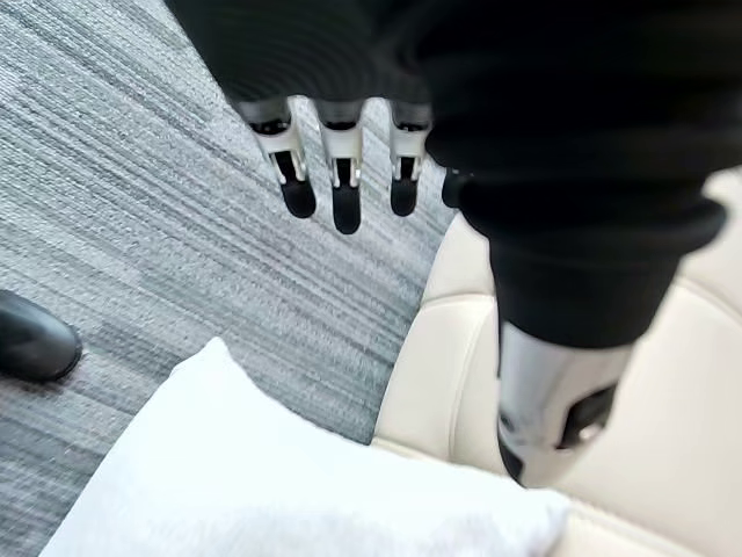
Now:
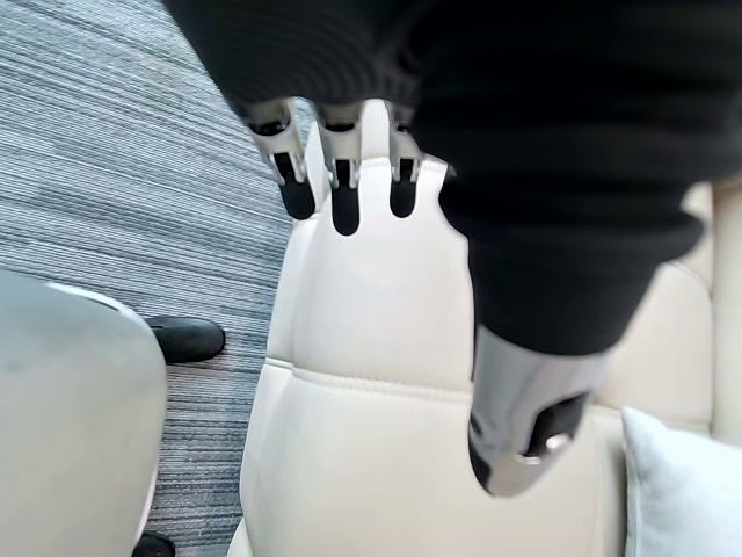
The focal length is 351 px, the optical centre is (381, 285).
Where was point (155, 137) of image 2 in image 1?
[253, 283]
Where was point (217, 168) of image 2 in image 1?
[305, 327]
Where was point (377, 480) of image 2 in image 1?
out of view
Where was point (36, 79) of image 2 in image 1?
[149, 199]
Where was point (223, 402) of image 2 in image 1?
out of view
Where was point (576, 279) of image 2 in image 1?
on the gripper
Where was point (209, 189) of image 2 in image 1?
[290, 350]
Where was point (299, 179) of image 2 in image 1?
on the gripper
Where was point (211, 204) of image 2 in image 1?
[287, 368]
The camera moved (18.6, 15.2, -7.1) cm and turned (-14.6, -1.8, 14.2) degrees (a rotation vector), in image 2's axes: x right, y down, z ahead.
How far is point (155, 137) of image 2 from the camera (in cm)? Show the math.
Match in image 1: (253, 283)
Lens distortion: small
Corrected for the turn = (253, 283) rotated by (14.6, 1.8, -14.2) degrees = (255, 224)
Disparity in x = 255 - 155 = 100 px
Pixels from centre = 255 - 381 = -126 px
Depth = (focal length * move right - pixels from centre * move ahead) / disparity = (351 * 18.6 - (-126) * (-7.1)) / 100 = (6528.6 - 894.6) / 100 = 5634 / 100 = 56.3 cm
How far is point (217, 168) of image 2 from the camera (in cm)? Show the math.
Match in image 1: (305, 327)
Lens distortion: small
Corrected for the turn = (305, 327) rotated by (14.6, 1.8, -14.2) degrees = (318, 254)
Disparity in x = 318 - 217 = 101 px
Pixels from centre = 318 - 381 = -63 px
Depth = (focal length * move right - pixels from centre * move ahead) / disparity = (351 * 18.6 - (-63) * (-7.1)) / 101 = (6528.6 - 447.3) / 101 = 6081.3 / 101 = 60.2 cm
